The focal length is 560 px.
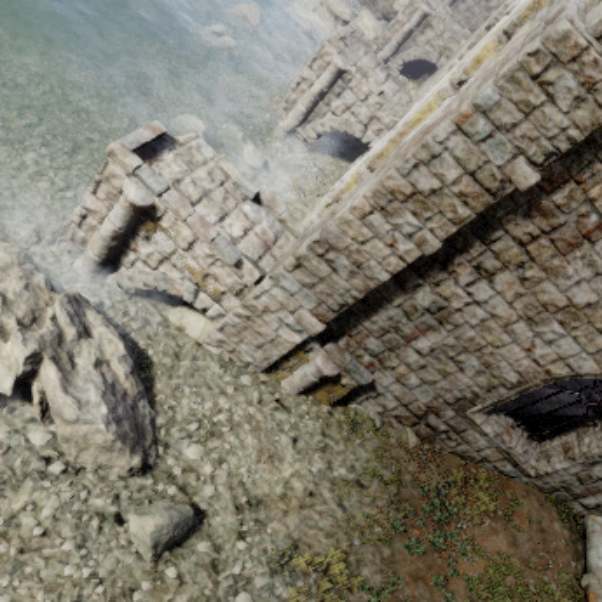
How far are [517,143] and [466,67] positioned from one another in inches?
201

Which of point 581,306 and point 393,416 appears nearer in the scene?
point 581,306

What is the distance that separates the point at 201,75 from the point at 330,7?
1015 centimetres

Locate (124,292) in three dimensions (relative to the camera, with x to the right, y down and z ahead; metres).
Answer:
(-3.40, -0.19, 12.09)

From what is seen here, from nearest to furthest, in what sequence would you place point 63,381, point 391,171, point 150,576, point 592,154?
1. point 592,154
2. point 391,171
3. point 150,576
4. point 63,381

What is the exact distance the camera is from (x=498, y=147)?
697 centimetres

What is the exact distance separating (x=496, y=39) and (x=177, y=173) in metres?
6.70

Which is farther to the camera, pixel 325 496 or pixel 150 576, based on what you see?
pixel 325 496

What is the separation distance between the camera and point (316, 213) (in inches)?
580

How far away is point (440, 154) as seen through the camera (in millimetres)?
7370

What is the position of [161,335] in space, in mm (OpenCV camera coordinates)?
(-2605, 674, 11662)

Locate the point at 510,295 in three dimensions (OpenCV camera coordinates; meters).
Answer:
(3.38, -0.09, 8.51)

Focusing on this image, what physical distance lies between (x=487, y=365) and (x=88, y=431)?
651cm

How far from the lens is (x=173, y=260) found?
435 inches

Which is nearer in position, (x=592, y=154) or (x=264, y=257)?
(x=592, y=154)

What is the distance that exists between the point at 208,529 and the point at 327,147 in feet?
45.3

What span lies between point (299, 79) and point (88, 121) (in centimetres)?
631

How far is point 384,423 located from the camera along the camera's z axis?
11566mm

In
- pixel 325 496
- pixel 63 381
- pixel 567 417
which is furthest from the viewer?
pixel 567 417

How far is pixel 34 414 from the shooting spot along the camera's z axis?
978 centimetres

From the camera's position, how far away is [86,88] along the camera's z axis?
16.1m

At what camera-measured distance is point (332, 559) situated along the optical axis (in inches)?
362

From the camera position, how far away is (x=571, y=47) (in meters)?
5.95
